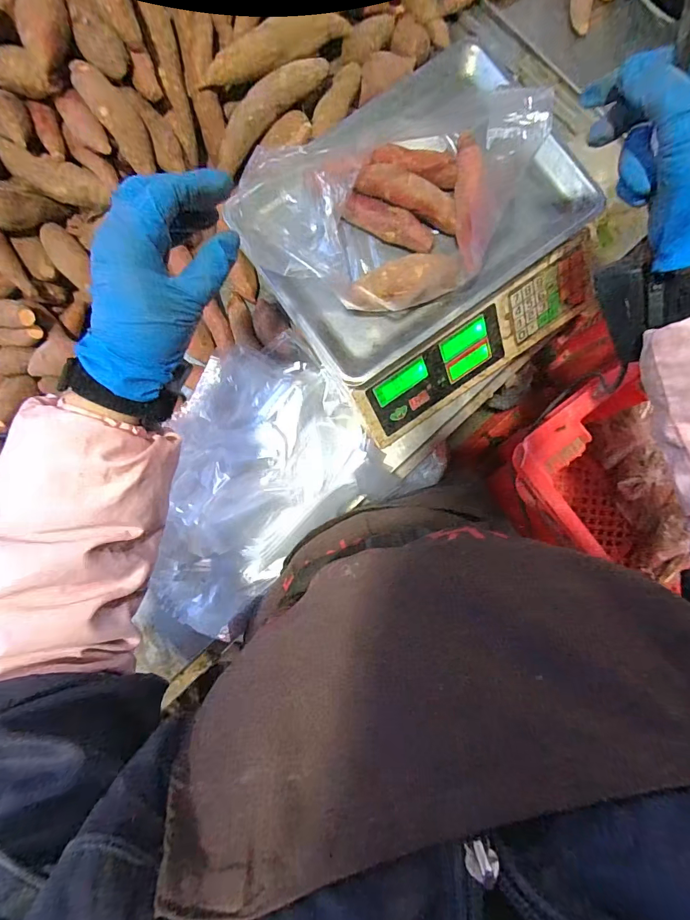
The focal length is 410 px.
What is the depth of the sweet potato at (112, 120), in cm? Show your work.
Endpoints: (78, 60), (155, 172)
Physical size ≈ 13.0 cm
Size in pixels = sqrt((155 - 78)^2 + (172 - 60)^2) = 136 px
Distance from the camera = focal length * physical size / size in pixels = 410 * 13.0 / 136 = 39.2 cm
